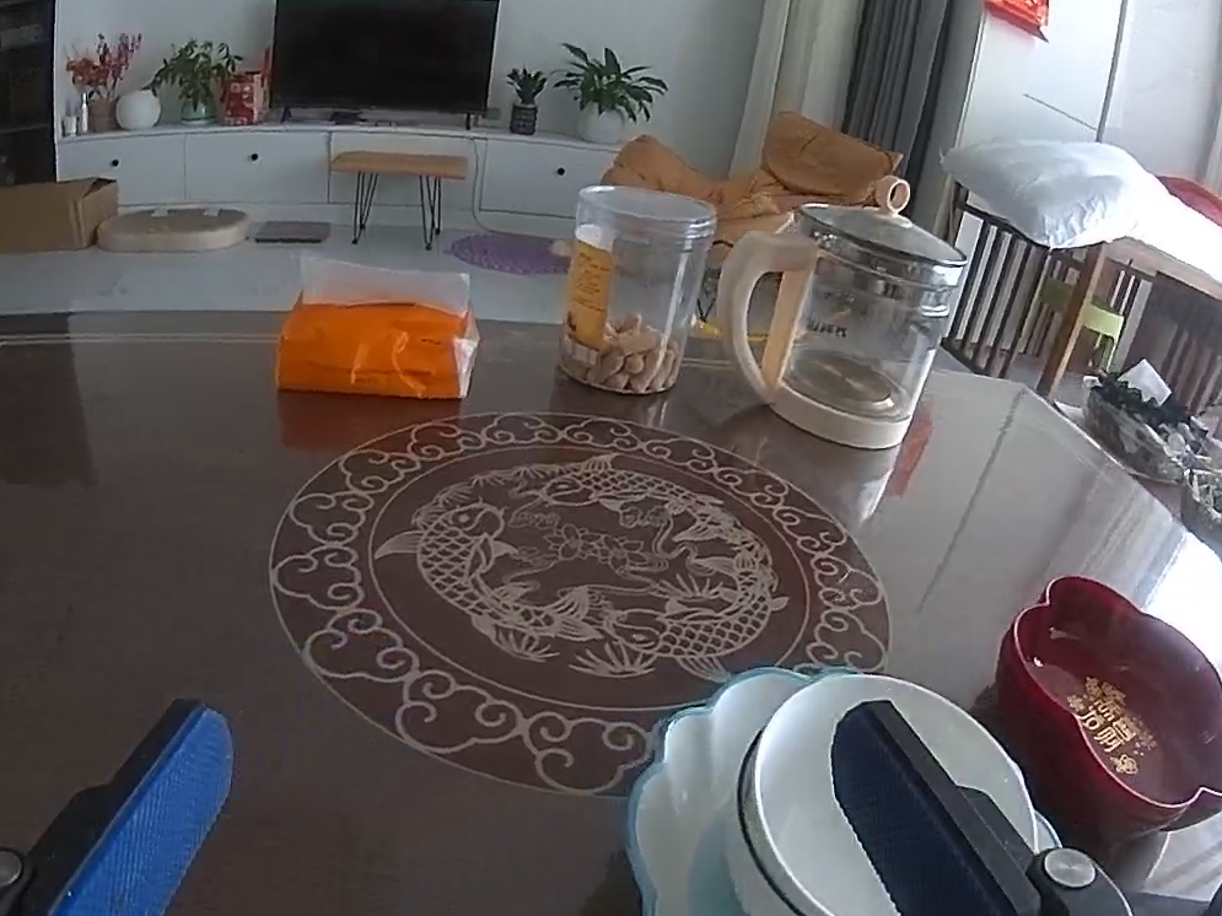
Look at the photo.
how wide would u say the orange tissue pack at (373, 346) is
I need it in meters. 0.095 m
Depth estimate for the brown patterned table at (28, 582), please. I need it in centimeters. 33.8 cm
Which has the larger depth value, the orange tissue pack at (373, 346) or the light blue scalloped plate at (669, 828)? the orange tissue pack
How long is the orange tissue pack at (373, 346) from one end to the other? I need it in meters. 0.144 m
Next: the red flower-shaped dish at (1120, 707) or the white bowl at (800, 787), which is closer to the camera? the white bowl
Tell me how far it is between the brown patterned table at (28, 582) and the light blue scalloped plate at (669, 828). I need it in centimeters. 33.6 cm
